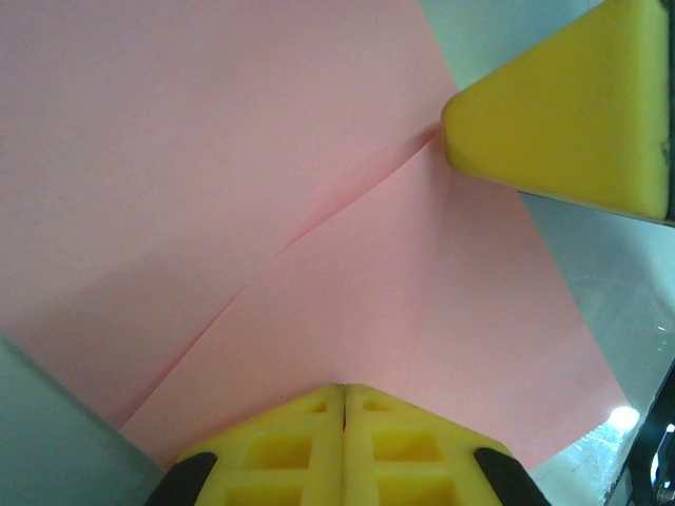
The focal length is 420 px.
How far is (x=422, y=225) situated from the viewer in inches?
4.24

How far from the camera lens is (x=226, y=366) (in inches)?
3.10

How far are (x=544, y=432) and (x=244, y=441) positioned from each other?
144 millimetres

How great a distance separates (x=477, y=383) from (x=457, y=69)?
0.307ft

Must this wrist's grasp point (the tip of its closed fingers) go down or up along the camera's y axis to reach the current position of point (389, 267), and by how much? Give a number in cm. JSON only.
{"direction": "up", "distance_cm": 3.1}

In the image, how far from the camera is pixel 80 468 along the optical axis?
6.6 cm

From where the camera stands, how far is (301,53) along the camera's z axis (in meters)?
0.08

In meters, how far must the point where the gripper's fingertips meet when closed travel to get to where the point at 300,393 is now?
0.01

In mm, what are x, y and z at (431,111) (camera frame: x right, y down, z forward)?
(24, -36, 105)

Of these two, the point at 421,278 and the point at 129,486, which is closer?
the point at 129,486

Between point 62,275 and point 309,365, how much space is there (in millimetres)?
50

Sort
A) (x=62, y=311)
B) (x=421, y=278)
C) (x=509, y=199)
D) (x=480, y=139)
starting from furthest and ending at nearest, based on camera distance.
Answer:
(x=509, y=199) > (x=421, y=278) > (x=480, y=139) > (x=62, y=311)

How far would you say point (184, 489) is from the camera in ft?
0.18

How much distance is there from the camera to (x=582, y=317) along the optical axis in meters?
0.17

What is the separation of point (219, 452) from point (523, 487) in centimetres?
4.4

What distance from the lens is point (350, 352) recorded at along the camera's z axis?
97mm

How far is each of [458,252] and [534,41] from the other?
0.241 ft

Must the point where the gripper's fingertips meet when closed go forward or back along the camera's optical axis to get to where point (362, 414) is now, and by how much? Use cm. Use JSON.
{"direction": "back", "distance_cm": 1.8}

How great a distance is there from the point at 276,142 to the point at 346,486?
0.06 meters

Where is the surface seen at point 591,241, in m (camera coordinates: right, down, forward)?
(0.105, -0.004, 0.171)

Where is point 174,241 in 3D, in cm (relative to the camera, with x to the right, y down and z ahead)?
(-2.8, -0.2, 7.1)

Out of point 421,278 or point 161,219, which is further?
point 421,278

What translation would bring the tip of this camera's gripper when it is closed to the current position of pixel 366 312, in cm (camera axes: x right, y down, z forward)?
(0.5, -2.0, 0.6)

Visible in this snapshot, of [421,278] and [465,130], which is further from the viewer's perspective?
[421,278]

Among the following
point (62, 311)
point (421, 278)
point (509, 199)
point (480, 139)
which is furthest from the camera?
point (509, 199)

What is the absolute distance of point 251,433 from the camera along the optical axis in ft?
0.23

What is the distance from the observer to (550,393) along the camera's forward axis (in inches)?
6.43
